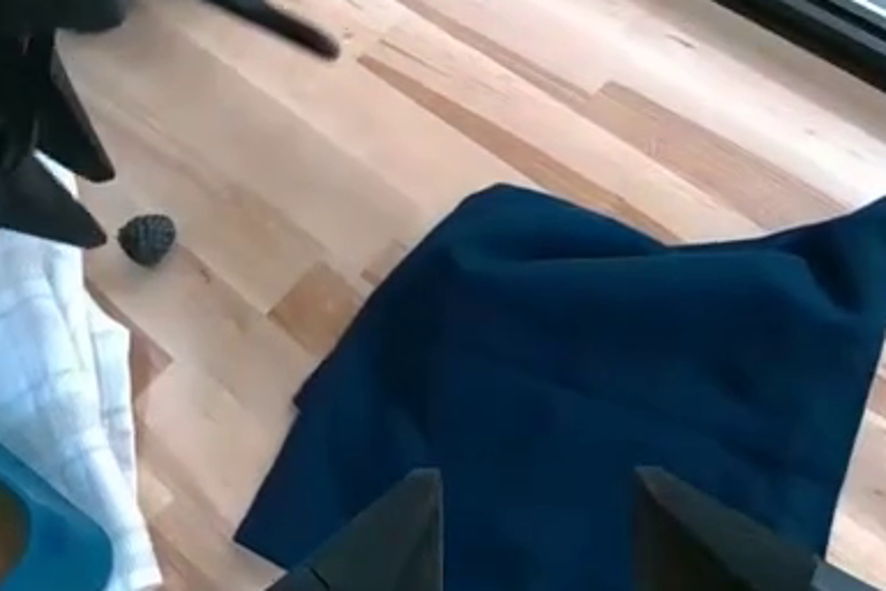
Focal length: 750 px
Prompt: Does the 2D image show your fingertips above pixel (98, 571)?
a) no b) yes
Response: b) yes

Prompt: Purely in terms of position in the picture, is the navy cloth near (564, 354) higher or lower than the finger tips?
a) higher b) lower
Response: a) higher

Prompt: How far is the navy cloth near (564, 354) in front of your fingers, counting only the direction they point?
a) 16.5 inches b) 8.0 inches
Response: b) 8.0 inches

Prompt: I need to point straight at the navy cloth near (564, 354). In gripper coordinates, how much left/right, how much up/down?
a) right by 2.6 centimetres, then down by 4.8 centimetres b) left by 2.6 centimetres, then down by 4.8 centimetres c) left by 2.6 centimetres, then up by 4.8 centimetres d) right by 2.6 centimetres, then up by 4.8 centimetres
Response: a) right by 2.6 centimetres, then down by 4.8 centimetres

